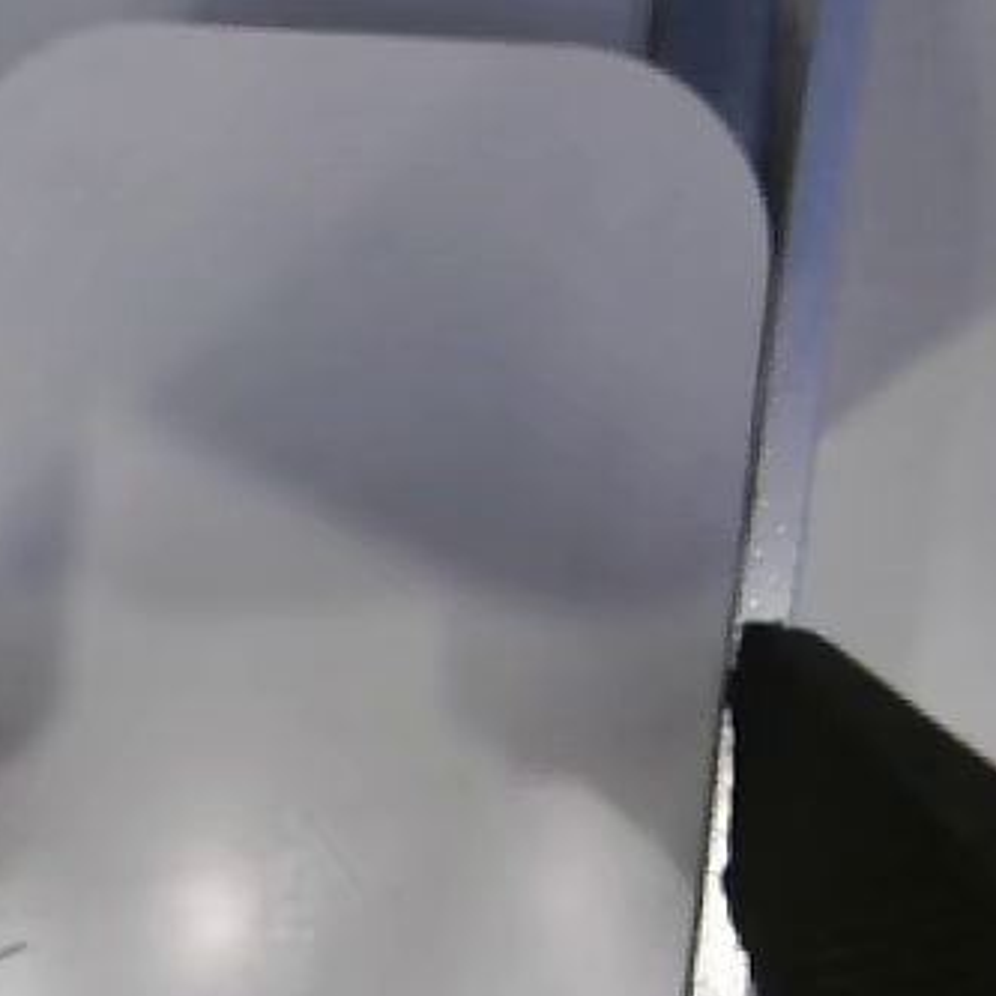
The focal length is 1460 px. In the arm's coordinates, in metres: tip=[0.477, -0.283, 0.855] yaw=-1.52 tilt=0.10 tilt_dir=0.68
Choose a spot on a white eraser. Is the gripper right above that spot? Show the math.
White eraser: at (345, 647)
Going straight down, the gripper lands at: (307, 723)
Error right in the image ≈ 0.003 m
Error up in the image ≈ 0.010 m
Image right, in the arm's axes = (cos(yaw), sin(yaw)) = (cos(-1.52), sin(-1.52)) = (0.051, -0.999)
Image up, in the arm's axes = (-sin(yaw), cos(yaw)) = (0.999, 0.051)
Move = error right × image right + error up × image up = 0.003 × (0.051, -0.999) + 0.010 × (0.999, 0.051) = (0.010, -0.002) m
Target = tip + move = (0.477, -0.283) + (0.010, -0.002) = (0.487, -0.285) m
Length of the move = √(0.010² + (-0.002)²) = 0.010 m
Lined up (within 0.02 m)? 0.010 < 0.02, so yes
